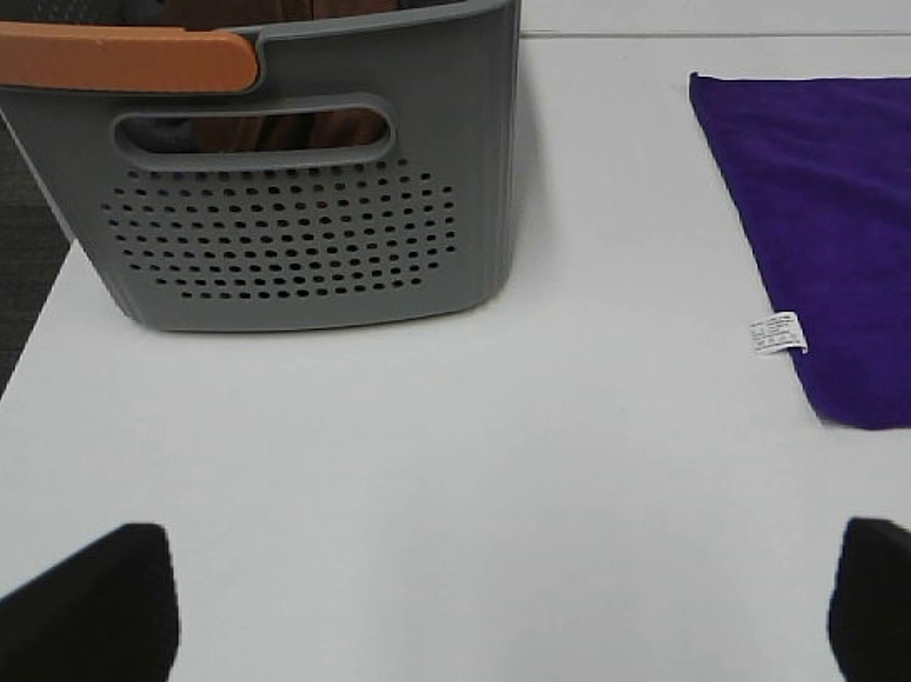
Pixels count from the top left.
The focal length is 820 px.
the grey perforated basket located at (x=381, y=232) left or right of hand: Left
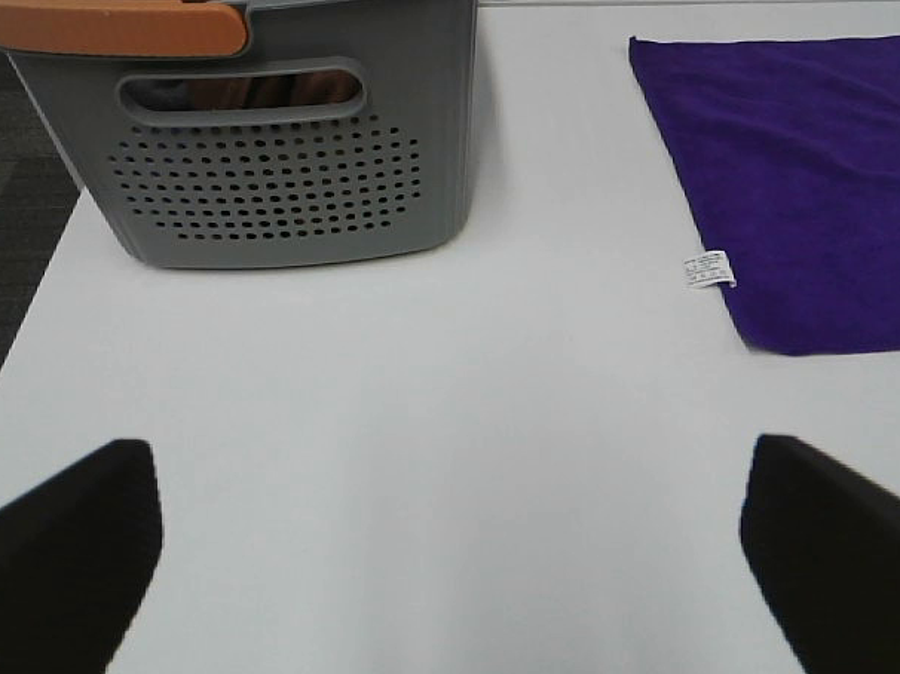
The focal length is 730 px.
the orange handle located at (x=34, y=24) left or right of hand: Left
